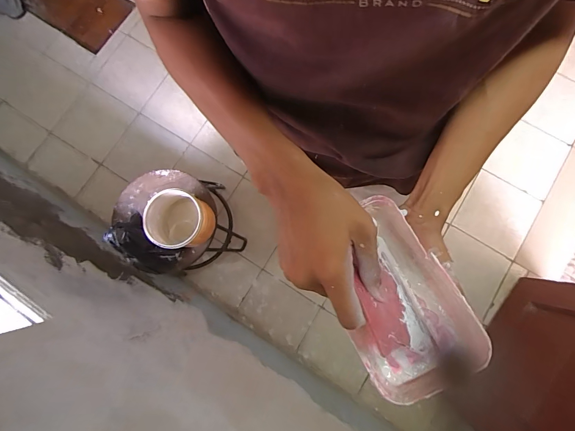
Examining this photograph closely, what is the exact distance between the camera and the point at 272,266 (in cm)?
147.1

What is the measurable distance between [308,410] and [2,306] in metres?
0.86

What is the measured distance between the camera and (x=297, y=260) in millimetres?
258

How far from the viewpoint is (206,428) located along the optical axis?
2.362 ft

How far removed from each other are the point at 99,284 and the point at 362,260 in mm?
921

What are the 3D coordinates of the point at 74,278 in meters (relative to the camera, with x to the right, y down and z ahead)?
(-0.563, 0.163, 0.925)

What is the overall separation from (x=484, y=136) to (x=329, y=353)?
49.24 inches

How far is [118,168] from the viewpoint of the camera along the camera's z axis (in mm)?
1545

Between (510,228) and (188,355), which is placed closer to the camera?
(188,355)

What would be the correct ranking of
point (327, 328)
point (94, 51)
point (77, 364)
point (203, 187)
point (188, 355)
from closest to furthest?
point (77, 364) → point (188, 355) → point (203, 187) → point (327, 328) → point (94, 51)

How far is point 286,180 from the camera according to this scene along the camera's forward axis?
27.4 cm

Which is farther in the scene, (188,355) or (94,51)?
(94,51)

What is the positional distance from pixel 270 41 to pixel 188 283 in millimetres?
1274

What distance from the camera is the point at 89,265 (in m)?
1.07

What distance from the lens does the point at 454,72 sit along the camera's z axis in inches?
10.48

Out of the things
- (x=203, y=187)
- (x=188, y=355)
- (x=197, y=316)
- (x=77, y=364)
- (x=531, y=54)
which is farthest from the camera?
(x=197, y=316)

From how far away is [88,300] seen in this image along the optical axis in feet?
2.84

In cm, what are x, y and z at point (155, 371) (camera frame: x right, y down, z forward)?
(-29.8, 34.8, 80.1)

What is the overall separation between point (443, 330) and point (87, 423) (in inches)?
22.70

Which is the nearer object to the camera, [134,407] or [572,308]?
[134,407]

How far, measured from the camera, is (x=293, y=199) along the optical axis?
270 millimetres

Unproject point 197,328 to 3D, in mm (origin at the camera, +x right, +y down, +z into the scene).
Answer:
(-289, 361, 1127)

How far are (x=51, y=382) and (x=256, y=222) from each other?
0.96m
